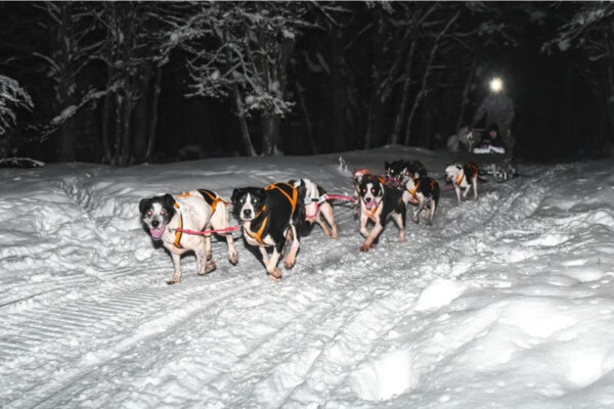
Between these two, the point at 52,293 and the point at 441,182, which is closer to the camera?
the point at 52,293

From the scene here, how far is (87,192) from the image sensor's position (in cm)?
1228

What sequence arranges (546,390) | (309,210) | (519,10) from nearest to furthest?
(546,390), (309,210), (519,10)

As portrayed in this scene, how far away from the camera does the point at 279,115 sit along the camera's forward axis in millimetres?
19516

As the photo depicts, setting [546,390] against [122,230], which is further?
[122,230]

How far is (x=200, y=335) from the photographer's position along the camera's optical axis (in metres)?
5.22

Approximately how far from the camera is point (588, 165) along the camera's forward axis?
2017cm

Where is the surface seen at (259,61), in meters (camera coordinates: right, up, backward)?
(-1.76, 5.28, -18.88)

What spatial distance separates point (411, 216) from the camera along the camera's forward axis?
1228 centimetres

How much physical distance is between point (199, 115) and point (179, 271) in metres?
25.3

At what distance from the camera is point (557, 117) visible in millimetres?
36750

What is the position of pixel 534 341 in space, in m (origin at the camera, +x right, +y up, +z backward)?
(1.93, -1.16, -4.34)

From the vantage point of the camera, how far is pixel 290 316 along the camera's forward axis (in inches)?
226

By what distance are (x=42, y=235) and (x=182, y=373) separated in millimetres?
5945

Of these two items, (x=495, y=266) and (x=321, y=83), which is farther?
(x=321, y=83)

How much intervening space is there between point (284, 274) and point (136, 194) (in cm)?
541

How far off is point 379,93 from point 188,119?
46.1 ft

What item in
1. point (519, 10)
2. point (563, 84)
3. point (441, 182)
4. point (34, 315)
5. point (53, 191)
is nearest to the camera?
point (34, 315)

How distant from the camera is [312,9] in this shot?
2183 centimetres

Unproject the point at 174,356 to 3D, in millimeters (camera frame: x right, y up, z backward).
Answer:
(-1236, -1417, -4762)

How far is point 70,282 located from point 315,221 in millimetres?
4736

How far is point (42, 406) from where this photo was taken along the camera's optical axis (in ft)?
13.5

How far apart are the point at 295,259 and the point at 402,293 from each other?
2.11 m
